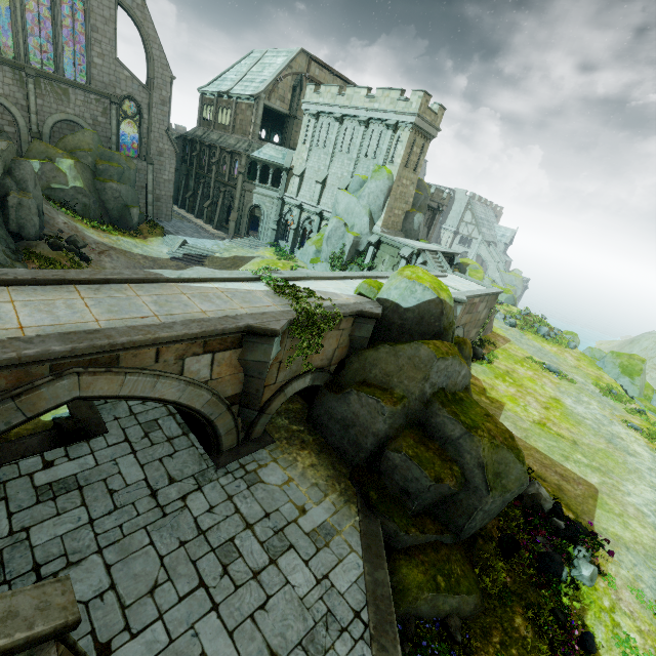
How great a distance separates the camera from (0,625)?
3.30 metres

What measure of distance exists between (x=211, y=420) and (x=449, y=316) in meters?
9.72

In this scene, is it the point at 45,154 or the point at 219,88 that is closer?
the point at 45,154

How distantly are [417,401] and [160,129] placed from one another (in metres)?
37.7

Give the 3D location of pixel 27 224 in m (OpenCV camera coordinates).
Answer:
(-19.20, -6.58, 20.94)

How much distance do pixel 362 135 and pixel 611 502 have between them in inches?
1199

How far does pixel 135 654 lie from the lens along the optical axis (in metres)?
6.37

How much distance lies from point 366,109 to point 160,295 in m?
27.6

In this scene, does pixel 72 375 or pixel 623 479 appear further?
pixel 623 479

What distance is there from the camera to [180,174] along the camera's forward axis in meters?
45.3

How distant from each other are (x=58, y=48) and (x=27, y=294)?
3197 cm

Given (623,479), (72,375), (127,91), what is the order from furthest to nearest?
(127,91)
(623,479)
(72,375)

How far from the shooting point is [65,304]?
7.87m

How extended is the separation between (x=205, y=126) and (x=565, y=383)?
159 feet

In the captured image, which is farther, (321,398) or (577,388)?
(577,388)

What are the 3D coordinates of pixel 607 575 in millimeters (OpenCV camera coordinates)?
(8941, 7924, 10500)

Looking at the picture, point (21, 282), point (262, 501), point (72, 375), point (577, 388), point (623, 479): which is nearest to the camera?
point (72, 375)

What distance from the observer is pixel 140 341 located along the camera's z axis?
23.3ft

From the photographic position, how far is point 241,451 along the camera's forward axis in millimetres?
11258

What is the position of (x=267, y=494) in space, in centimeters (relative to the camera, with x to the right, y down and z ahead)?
(-190, 518, 1020)

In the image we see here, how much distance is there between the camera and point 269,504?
9.92 metres

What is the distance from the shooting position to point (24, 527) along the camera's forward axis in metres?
7.73

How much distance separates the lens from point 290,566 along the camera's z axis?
8.53m
